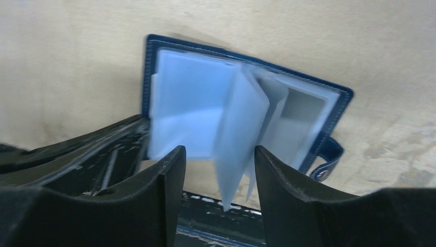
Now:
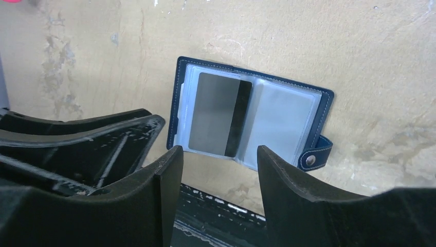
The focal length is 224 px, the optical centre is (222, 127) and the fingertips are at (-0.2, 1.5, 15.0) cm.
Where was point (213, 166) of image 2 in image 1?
[198, 166]
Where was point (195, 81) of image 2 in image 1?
[172, 72]
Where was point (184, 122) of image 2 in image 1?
[158, 121]
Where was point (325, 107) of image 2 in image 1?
[340, 108]
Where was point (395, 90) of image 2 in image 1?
[426, 87]
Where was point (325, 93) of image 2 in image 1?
[344, 92]
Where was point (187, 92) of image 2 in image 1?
[162, 86]
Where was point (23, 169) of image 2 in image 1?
out of view
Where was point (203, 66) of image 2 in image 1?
[183, 50]
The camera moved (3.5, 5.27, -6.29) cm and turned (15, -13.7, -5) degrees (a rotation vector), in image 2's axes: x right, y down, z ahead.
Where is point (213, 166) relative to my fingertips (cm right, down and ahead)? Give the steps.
Match in image 1: (198, 166)
Lens distortion: small
Without the rotation = (198, 166) rotated by (-15, 13.7, 5) degrees = (246, 231)
Parallax in y = 231 - 166 = 65 px
Pixels from centre = 231 - 127 = 104 px
Depth = (focal length * move down - pixels from centre * move ahead) / parallax = (224 * 5.27 - 104 * (-6.29)) / 65 = (1180.48 - (-654.16)) / 65 = 1834.64 / 65 = 28.2 cm
Right of the camera = (x - centre x) * depth / focal length = (213 - 222) * 28.2 / 224 = -1.1 cm
Down from the camera = (y - centre y) * depth / focal length = (166 - 127) * 28.2 / 224 = 4.9 cm
Offset = (right, down, depth) - fingertips = (-1.1, 4.9, 28.2) - (-0.2, 1.5, 15.0) = (-0.9, 3.4, 13.2) cm
Would closing now pinch that exact spot? no
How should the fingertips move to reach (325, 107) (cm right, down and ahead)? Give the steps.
Match in image 1: (340, 108)
Lens distortion: small
Without the rotation = (340, 108) rotated by (-15, 13.7, 5) degrees = (422, 185)
Parallax in x = 422 - 325 = 97 px
Pixels from centre = 422 - 222 = 200 px
Depth = (focal length * move right - pixels from centre * move ahead) / parallax = (224 * 3.5 - 200 * (-6.29)) / 97 = (784 - (-1258)) / 97 = 2042 / 97 = 21.1 cm
Right of the camera = (x - centre x) * depth / focal length = (325 - 222) * 21.1 / 224 = 9.7 cm
Down from the camera = (y - centre y) * depth / focal length = (107 - 127) * 21.1 / 224 = -1.9 cm
Offset = (right, down, depth) - fingertips = (9.7, -1.9, 21.1) - (-0.2, 1.5, 15.0) = (9.9, -3.4, 6.1) cm
Would closing now pinch that exact spot? no
